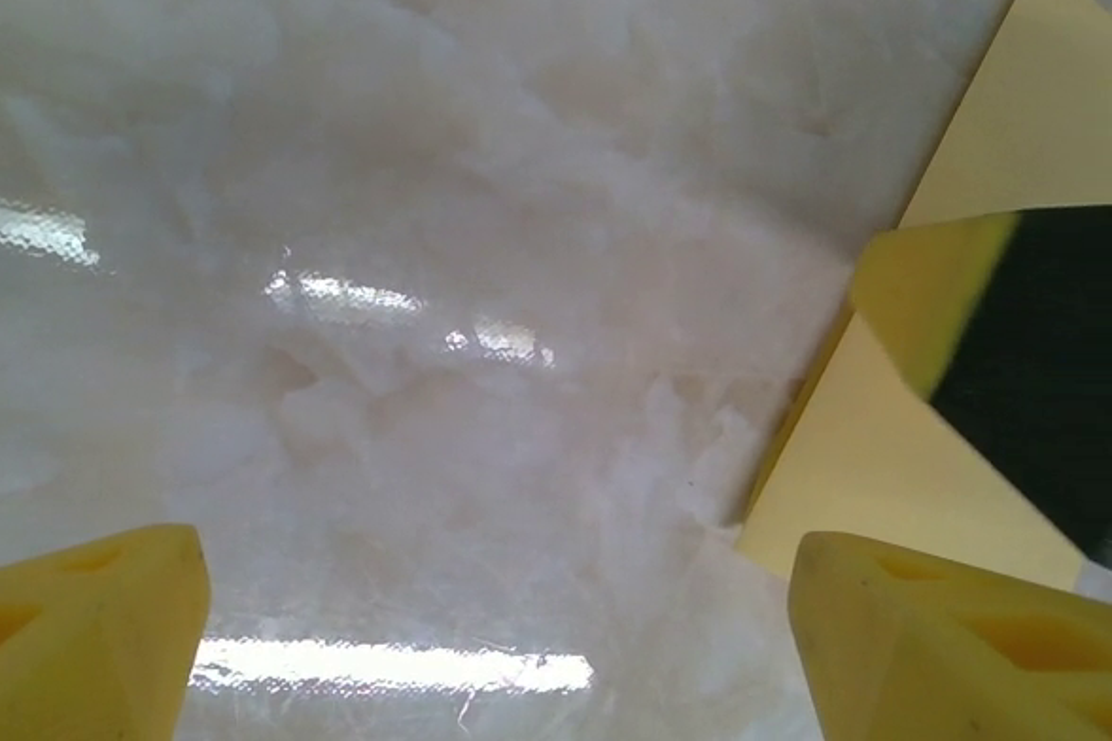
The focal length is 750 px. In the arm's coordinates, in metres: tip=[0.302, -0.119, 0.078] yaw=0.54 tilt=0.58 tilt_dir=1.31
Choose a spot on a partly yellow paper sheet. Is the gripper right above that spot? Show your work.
Partly yellow paper sheet: pixel (870, 465)
Where the gripper would land: (364, 439)
Error right in the image ≈ 0.143 m
Error up in the image ≈ -0.022 m
Image right, in the arm's axes = (cos(yaw), sin(yaw)) = (cos(0.54), sin(0.54)) = (0.858, 0.514)
Image up, in the arm's axes = (-sin(yaw), cos(yaw)) = (-0.514, 0.858)
Move = error right * image right + error up * image up = 0.143 * (0.858, 0.514) + (-0.022) * (-0.514, 0.858) = (0.134, 0.055) m
Target = tip + move = (0.302, -0.119) + (0.134, 0.055) = (0.436, -0.064) m
Length of the move = sqrt(0.134^2 + 0.055^2) = 0.145 m
Lined up (within 0.02 m)? 0.145 >= 0.02, so no
